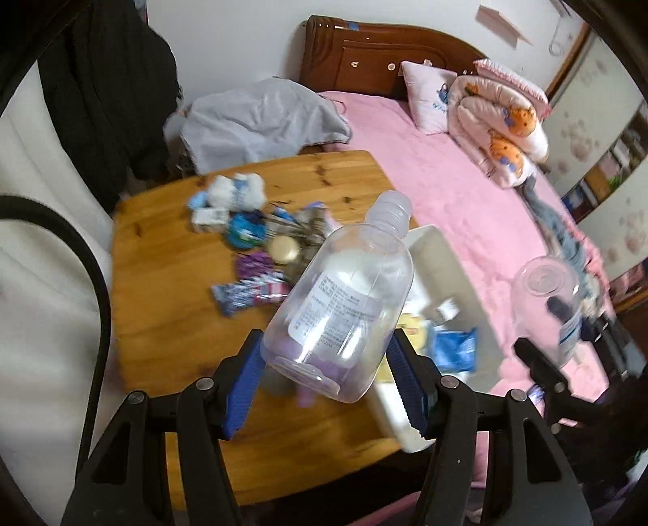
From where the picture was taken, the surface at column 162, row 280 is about 359mm away.
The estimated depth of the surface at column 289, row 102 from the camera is 685mm.
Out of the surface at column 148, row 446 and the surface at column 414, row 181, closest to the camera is the surface at column 148, row 446.
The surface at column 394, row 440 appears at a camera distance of 316mm.
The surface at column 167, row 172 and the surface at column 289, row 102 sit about 530mm from each other.
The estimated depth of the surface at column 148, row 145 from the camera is 428mm.
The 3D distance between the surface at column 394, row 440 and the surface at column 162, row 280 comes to 465mm.
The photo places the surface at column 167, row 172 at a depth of 769mm.
